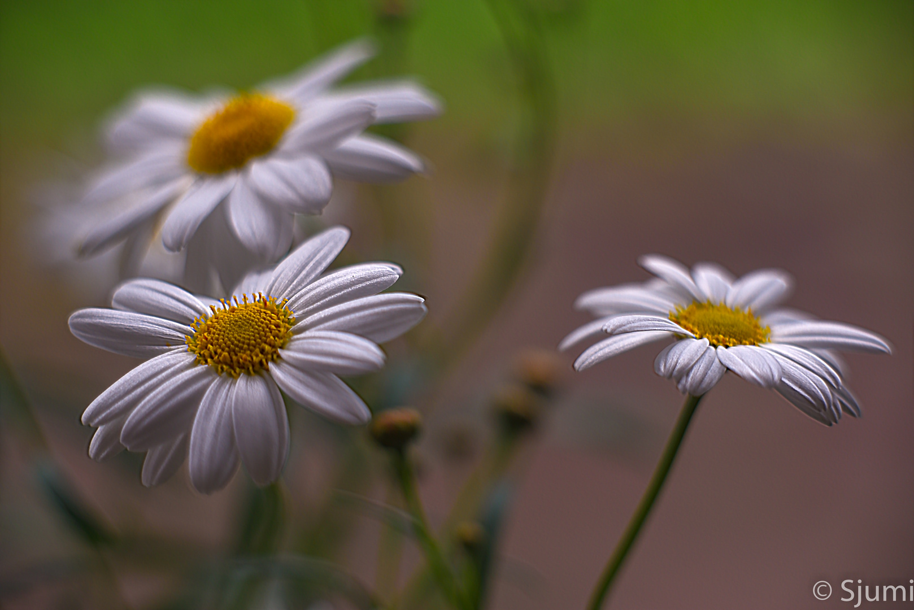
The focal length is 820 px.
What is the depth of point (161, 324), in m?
0.091
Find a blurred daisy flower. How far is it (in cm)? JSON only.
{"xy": [245, 165], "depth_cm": 11.3}
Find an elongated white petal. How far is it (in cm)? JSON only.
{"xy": [369, 317], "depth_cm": 8.5}
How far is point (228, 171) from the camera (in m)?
0.114
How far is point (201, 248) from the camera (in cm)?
10.5
